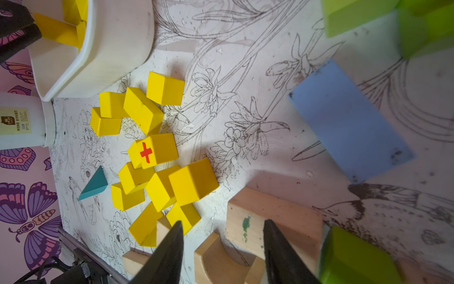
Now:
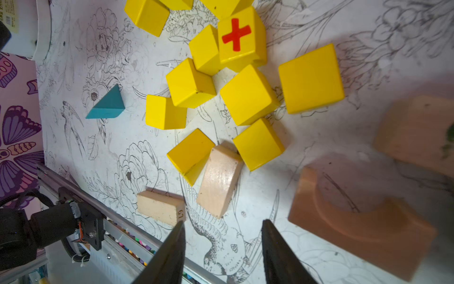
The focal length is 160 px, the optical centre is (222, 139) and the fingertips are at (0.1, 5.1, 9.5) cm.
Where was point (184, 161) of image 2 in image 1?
[139, 234]
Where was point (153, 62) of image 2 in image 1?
[119, 151]
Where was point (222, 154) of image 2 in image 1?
[163, 226]
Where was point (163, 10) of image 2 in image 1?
[116, 119]
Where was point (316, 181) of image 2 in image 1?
[203, 253]
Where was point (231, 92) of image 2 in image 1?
[150, 189]
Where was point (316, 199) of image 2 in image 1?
[204, 266]
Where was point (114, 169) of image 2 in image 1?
[108, 232]
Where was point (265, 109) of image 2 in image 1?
[169, 202]
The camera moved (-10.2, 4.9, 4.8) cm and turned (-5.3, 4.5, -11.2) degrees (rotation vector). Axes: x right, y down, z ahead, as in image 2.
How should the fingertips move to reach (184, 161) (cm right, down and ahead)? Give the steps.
Match in image 1: (139, 234)
Lens distortion: small
Without the rotation = (139, 234) rotated by (5.3, -4.5, 11.2) degrees = (111, 200)
Disparity in x = 111 - 184 = -73 px
Pixels from centre = 111 - 222 = -111 px
Depth = (focal length × move right - pixels from centre × move ahead) / disparity = (160 × (-10.2) - (-111) × 4.8) / (-73) = (-1632 - (-532.8)) / (-73) = -1099.2 / (-73) = 15.1 cm
Right of the camera = (x - centre x) × depth / focal length = (184 - 222) × 15.1 / 160 = -3.6 cm
Down from the camera = (y - centre y) × depth / focal length = (161 - 139) × 15.1 / 160 = 2.1 cm
From the fingertips = (right, down, depth) - fingertips = (-3.6, 2.1, 15.1) - (0.1, 5.1, 9.5) = (-3.7, -3.0, 5.6) cm
Between the fingers? no
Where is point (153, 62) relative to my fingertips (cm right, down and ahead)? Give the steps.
Match in image 1: (119, 151)
Lens distortion: small
Without the rotation = (119, 151) rotated by (5.3, -4.5, 11.2) degrees = (101, 114)
Disparity in x = 101 - 153 = -52 px
Pixels from centre = 101 - 222 = -121 px
Depth = (focal length × move right - pixels from centre × move ahead) / disparity = (160 × (-10.2) - (-121) × 4.8) / (-52) = (-1632 - (-580.8)) / (-52) = -1051.2 / (-52) = 20.2 cm
Right of the camera ≈ -8.8 cm
Down from the camera ≈ -9.0 cm
From the fingertips = (right, down, depth) - fingertips = (-8.8, -9.0, 20.2) - (0.1, 5.1, 9.5) = (-8.9, -14.1, 10.7) cm
Between the fingers? no
